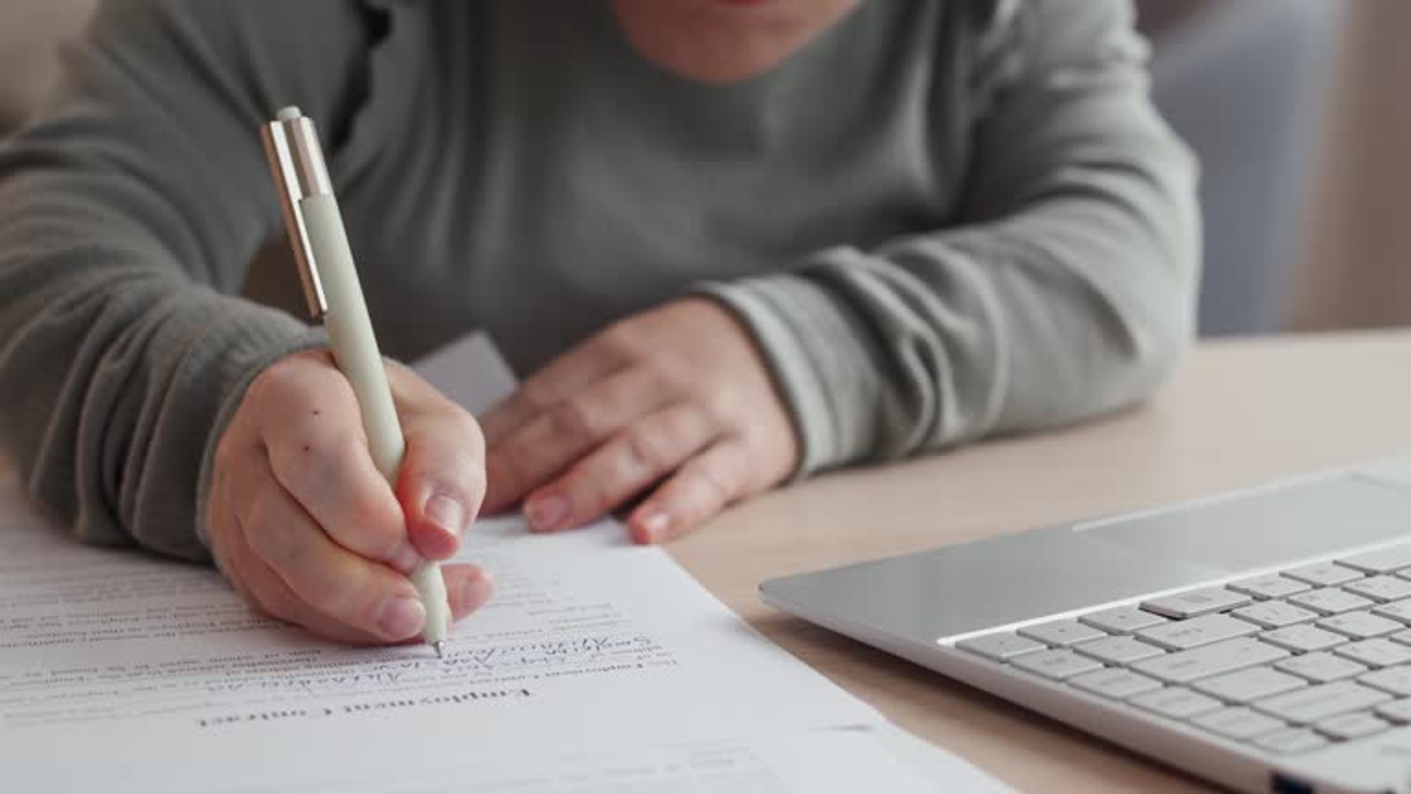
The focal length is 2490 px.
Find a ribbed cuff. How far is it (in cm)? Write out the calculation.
Pixel: (811, 362)
Edges: (763, 276), (862, 458)
Span in the image = sqrt((862 - 763)**2 + (458 - 276)**2) = 207 px
Physical span ~ 6.1 cm
Depth = focal length * physical span / span in the image = 2490 * 6.1 / 207 = 73.4 cm
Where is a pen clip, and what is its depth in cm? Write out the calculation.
Pixel: (296, 188)
Edges: (289, 107), (315, 318)
Span in the image = sqrt((315 - 289)**2 + (318 - 107)**2) = 213 px
Physical span ~ 4.7 cm
Depth = focal length * physical span / span in the image = 2490 * 4.7 / 213 = 54.9 cm
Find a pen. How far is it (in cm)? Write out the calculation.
Pixel: (342, 313)
Edges: (280, 111), (438, 655)
Span in the image = sqrt((438 - 280)**2 + (655 - 111)**2) = 566 px
Physical span ~ 12.7 cm
Depth = focal length * physical span / span in the image = 2490 * 12.7 / 566 = 55.9 cm
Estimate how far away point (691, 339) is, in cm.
72.0
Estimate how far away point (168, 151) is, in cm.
77.0
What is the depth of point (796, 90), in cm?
89.4
